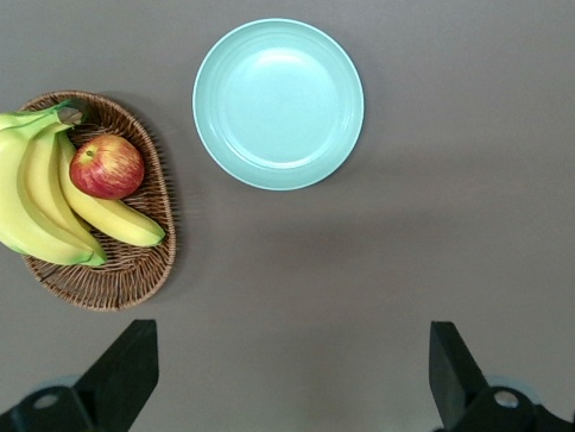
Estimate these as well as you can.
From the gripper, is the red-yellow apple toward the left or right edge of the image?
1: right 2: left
2

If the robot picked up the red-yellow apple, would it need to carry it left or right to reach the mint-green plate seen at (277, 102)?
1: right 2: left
1

